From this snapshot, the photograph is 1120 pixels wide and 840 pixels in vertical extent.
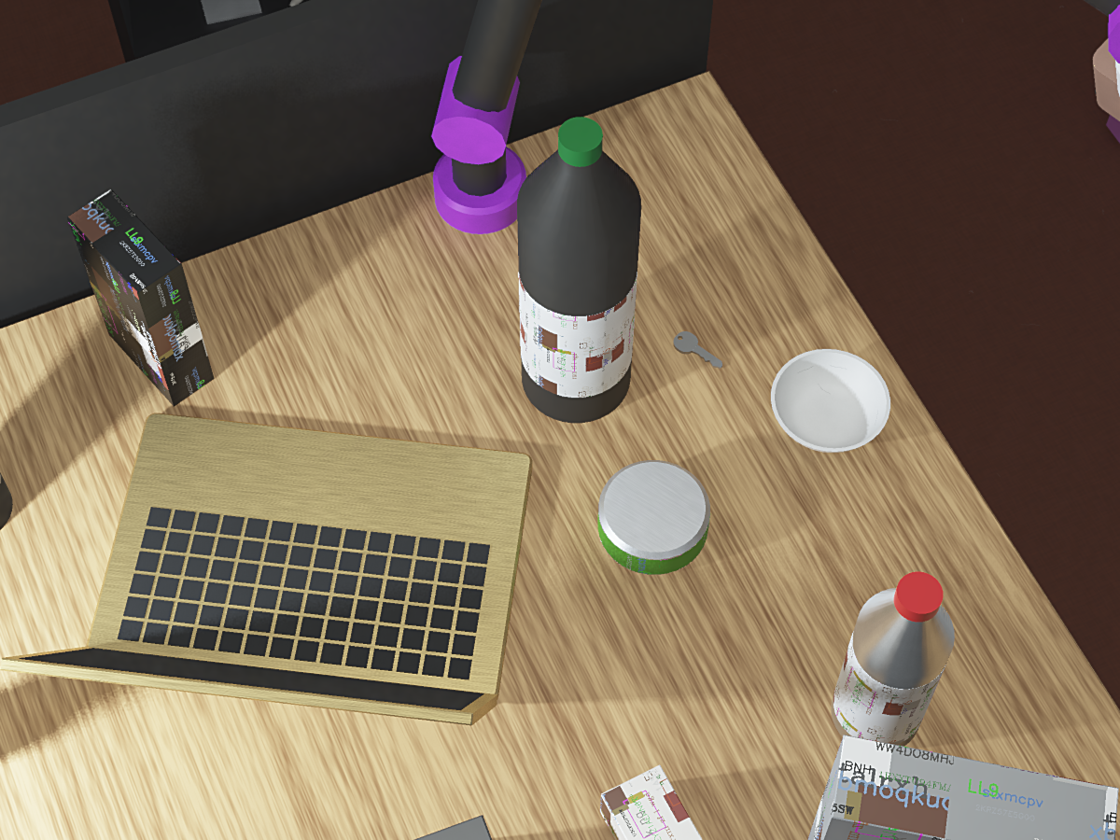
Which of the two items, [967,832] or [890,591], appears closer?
[967,832]

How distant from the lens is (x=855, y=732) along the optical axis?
143.0 cm

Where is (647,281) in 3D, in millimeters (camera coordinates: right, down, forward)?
(72, -115, 1655)

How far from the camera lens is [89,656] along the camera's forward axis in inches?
54.20

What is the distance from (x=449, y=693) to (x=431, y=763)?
6.4 centimetres

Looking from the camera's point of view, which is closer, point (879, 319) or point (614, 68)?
point (614, 68)

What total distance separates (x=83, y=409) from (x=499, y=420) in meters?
0.332

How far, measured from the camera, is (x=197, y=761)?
1444 mm

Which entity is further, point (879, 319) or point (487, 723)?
point (879, 319)

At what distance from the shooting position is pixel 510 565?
59.46 inches

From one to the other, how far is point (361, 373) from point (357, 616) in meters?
0.220

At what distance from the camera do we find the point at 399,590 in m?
1.498

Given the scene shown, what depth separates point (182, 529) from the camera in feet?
5.000

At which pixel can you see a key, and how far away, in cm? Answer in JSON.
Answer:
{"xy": [693, 347], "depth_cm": 161.8}

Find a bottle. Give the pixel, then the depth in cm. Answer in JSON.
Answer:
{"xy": [578, 277], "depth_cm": 140.9}

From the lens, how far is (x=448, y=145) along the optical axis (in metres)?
1.586

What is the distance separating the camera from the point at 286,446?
156.1 centimetres

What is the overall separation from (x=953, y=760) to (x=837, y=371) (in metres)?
0.447

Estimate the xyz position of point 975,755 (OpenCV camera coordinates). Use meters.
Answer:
(0.301, 0.243, 1.448)
